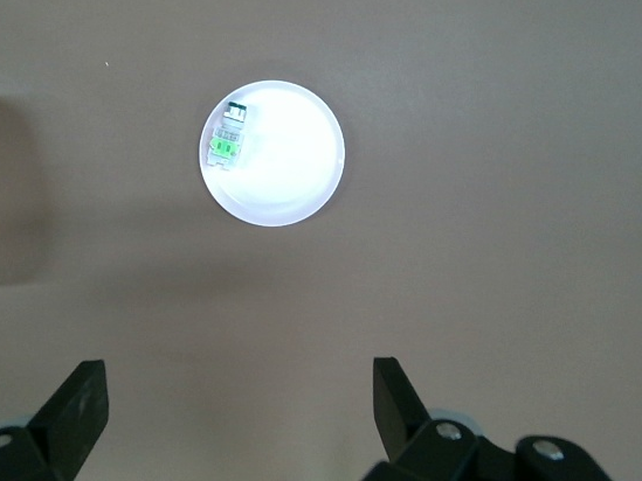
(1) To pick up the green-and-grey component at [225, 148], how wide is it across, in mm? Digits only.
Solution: 35
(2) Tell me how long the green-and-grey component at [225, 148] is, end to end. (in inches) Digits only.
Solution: 3.1
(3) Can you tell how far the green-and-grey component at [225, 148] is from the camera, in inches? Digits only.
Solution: 22.2
